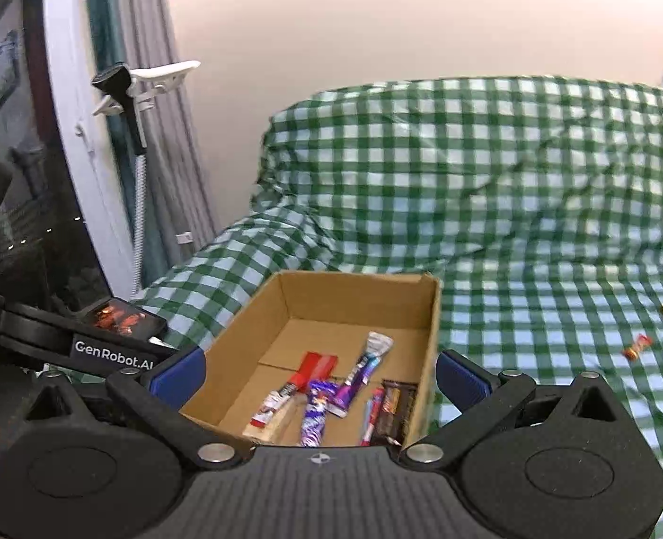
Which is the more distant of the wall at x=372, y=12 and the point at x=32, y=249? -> The point at x=32, y=249
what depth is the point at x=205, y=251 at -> About 65.8 centimeters
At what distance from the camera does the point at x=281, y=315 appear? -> About 62.3 centimeters
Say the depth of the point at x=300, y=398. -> About 45.2 centimeters
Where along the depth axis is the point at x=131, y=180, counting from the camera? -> About 91.4 centimeters
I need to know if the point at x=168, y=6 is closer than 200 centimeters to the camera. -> Yep
